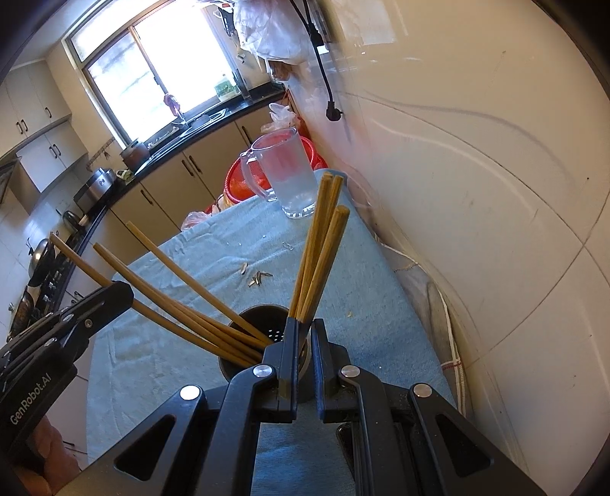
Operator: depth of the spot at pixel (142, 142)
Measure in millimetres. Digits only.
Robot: 1380
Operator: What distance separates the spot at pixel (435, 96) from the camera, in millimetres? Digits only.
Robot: 182
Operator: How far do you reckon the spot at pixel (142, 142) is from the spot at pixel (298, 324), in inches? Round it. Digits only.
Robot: 81
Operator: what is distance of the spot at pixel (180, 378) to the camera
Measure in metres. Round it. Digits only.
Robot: 0.30
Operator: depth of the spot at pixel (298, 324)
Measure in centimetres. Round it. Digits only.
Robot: 11
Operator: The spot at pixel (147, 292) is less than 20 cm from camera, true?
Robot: yes
